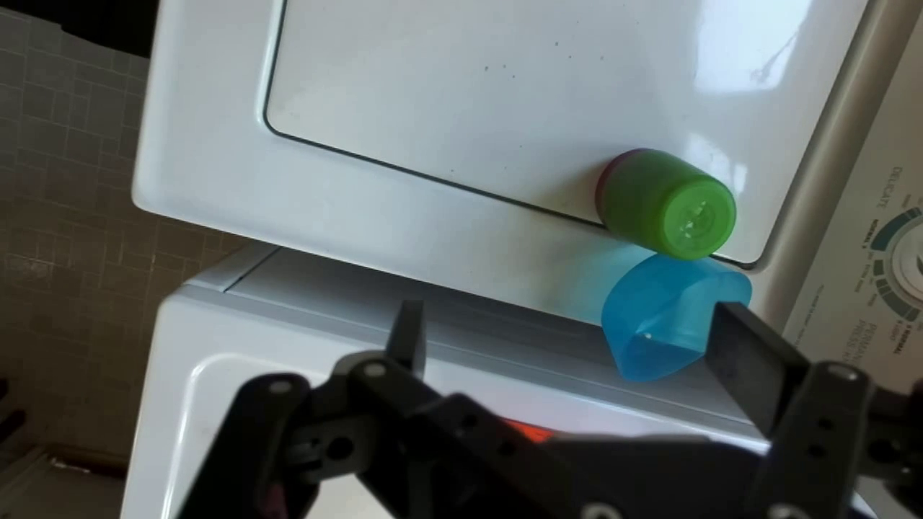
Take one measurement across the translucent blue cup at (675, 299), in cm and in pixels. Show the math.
Actual size ≈ 10.4 cm
Edges: (618, 367), (710, 259)
Apparent size = √((710 − 618)² + (367 − 259)²) = 142 px
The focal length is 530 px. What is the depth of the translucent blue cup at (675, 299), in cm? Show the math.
Depth = focal length × actual size ÷ apparent size = 530 × 10.4 ÷ 142 = 38.8 cm
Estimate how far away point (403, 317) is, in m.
0.144
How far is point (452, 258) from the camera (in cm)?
44.3
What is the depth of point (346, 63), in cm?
40.3
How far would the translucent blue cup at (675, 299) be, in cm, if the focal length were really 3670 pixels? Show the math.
Depth = focal length × actual size ÷ apparent size = 3670 × 10.4 ÷ 142 = 268.8 cm
